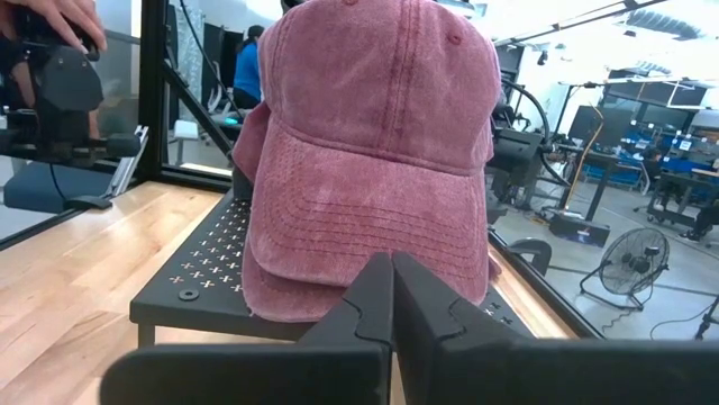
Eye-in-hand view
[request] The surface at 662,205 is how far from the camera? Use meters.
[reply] about 4.87 m
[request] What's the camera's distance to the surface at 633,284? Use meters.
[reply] about 2.66 m
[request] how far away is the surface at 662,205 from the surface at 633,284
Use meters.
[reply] about 3.09 m
